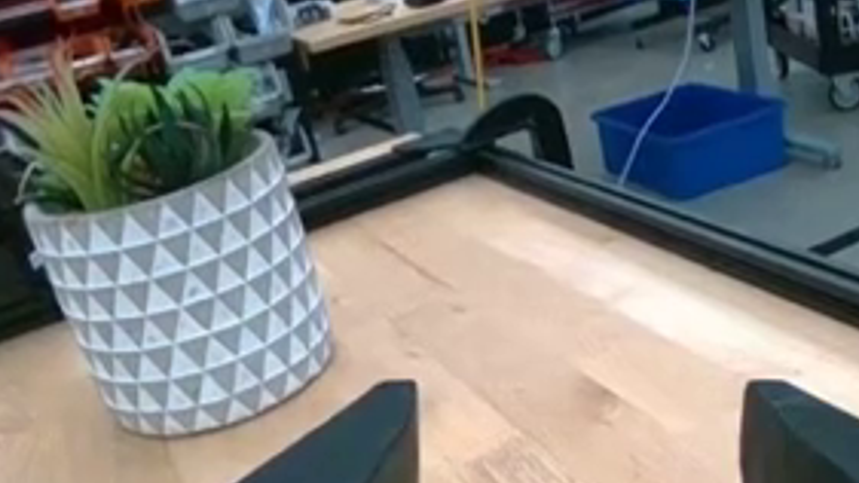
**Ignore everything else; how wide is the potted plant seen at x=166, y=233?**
12.1 centimeters

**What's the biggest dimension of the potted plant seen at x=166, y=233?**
17.6 centimeters

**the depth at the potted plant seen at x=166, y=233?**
45.8 centimeters

